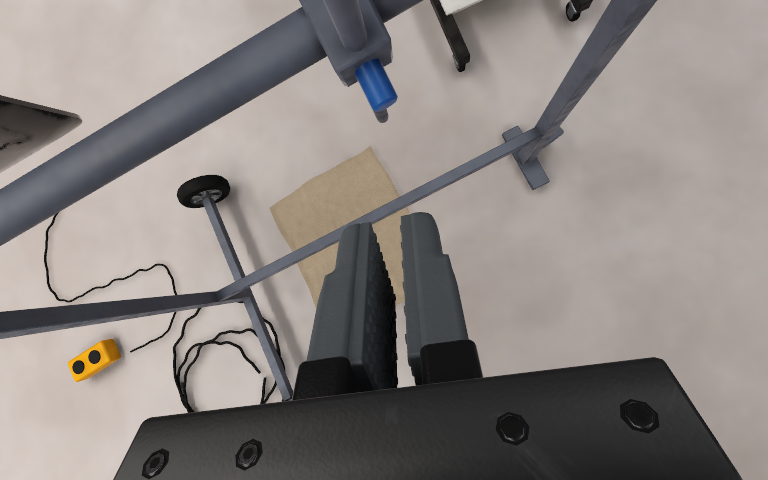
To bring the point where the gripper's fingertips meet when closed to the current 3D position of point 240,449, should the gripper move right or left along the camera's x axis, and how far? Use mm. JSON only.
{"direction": "left", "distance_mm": 29}

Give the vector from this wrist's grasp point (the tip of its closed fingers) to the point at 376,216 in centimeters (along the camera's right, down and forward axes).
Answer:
(-2.6, -7.3, 91.2)

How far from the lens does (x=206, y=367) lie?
1.40 meters

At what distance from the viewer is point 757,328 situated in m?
1.11

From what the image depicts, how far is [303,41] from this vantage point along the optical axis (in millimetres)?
295

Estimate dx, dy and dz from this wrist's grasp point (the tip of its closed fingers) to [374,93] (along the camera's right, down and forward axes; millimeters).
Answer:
(-13, -126, 172)

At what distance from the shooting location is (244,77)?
0.30 metres

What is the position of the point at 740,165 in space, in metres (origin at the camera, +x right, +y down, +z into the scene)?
(1.101, -0.230, 1.151)

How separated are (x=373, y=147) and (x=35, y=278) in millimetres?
1525

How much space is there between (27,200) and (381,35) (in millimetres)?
336

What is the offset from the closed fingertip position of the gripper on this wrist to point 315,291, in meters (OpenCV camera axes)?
(-0.252, 0.179, 1.217)

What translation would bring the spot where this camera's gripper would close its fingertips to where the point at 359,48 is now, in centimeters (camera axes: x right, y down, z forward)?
(-2.3, -15.2, 15.0)

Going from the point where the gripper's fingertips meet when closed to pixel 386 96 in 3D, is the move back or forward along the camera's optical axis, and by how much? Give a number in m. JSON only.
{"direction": "forward", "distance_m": 0.172}

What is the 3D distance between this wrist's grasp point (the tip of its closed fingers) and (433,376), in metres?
0.06

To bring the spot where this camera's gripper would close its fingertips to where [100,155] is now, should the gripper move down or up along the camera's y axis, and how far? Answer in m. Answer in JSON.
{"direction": "up", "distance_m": 0.079}

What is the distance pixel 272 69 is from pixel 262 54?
13 millimetres

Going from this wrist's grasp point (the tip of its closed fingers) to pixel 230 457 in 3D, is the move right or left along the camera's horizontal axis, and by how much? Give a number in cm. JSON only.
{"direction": "left", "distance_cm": 3.1}

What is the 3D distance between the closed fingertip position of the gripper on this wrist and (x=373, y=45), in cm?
21.9

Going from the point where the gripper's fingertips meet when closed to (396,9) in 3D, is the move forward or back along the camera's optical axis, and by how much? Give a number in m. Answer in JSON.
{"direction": "forward", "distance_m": 0.168}

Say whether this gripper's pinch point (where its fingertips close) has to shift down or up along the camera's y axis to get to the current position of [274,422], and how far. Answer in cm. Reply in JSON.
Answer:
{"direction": "down", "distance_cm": 2.5}
